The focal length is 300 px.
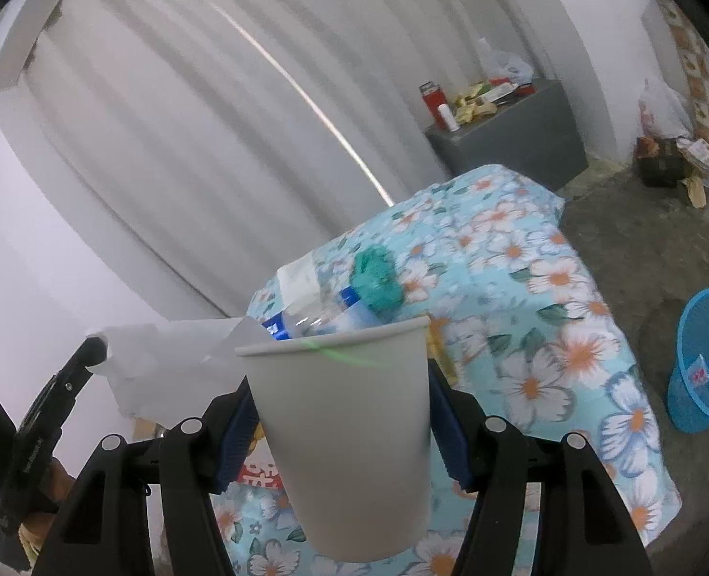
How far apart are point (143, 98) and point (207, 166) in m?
0.48

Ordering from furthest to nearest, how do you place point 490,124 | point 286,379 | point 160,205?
1. point 160,205
2. point 490,124
3. point 286,379

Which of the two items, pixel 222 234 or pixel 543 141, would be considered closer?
pixel 543 141

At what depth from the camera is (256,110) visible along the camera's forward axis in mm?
976

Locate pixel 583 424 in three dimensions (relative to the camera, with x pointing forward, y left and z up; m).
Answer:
(0.147, -0.163, -0.094)

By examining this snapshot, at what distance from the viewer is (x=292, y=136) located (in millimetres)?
1014

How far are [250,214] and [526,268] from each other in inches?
47.06

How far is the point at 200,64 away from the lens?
0.81 metres

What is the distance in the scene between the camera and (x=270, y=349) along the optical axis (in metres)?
0.07

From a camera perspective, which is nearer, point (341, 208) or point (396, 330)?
point (396, 330)

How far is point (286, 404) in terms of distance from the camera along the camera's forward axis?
0.243 ft

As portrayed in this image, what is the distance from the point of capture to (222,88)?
0.90 meters

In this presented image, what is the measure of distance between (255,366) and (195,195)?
1343mm

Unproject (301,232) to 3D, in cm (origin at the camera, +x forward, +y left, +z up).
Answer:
(130.6, 23.8, 24.8)

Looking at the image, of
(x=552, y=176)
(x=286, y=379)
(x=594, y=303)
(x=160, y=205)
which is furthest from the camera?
(x=160, y=205)

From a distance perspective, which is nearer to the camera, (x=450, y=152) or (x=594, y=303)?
(x=594, y=303)

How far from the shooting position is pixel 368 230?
1.776 ft

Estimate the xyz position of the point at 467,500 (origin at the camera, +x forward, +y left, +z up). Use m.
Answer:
(0.159, -0.082, -0.149)

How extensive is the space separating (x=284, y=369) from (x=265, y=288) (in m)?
0.65

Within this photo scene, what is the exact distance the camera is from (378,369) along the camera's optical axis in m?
0.07

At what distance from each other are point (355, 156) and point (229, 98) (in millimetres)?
572

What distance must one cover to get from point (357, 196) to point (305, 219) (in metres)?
0.26

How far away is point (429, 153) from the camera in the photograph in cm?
107.0
